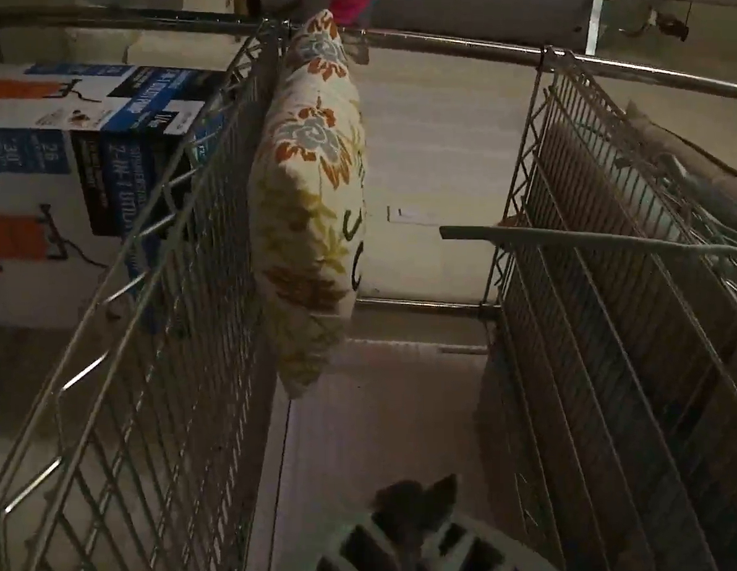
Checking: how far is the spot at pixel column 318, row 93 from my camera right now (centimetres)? The depth is 59.9 cm.
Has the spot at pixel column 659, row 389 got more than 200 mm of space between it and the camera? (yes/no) yes
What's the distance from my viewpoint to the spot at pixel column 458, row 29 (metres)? Its depth is about 2.382 m.
